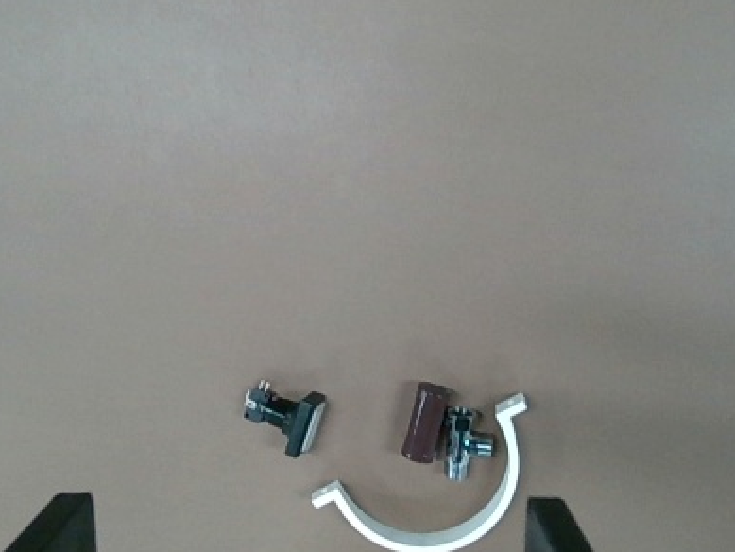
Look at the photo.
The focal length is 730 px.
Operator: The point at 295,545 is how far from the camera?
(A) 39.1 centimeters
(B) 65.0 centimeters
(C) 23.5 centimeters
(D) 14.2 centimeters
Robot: B
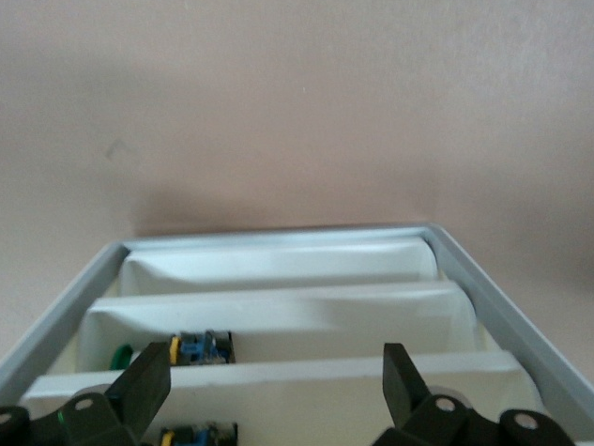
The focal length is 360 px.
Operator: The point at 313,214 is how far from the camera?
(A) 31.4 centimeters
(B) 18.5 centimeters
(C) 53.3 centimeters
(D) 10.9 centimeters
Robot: A
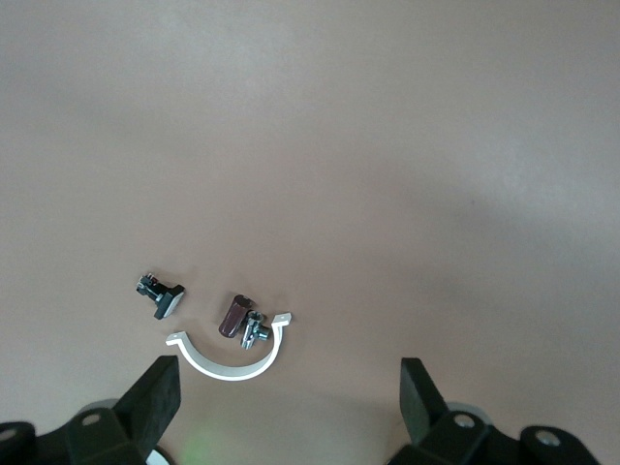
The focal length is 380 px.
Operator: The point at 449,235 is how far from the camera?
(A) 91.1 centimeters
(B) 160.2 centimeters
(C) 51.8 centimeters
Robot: C
